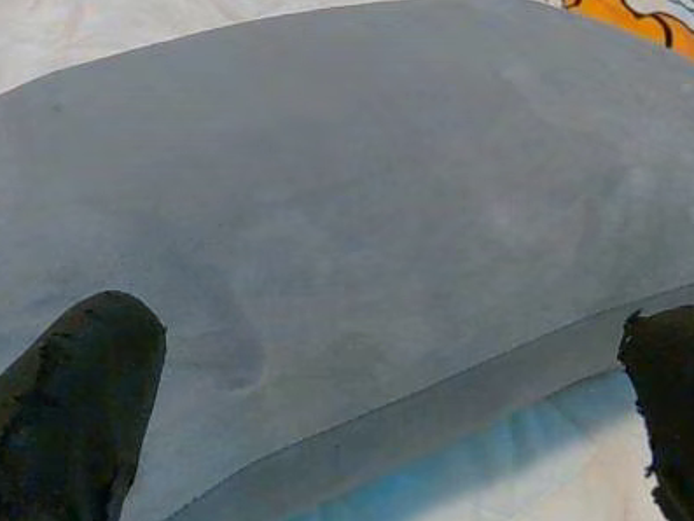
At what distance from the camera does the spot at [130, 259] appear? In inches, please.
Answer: 7.8 in.
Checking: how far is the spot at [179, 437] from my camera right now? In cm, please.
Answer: 19.0 cm.
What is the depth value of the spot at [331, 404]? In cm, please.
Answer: 21.0 cm.
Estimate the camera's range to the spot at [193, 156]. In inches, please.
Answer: 8.8 in.
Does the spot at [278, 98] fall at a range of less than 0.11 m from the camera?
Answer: No.
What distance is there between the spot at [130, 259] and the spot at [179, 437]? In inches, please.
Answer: 2.0 in.
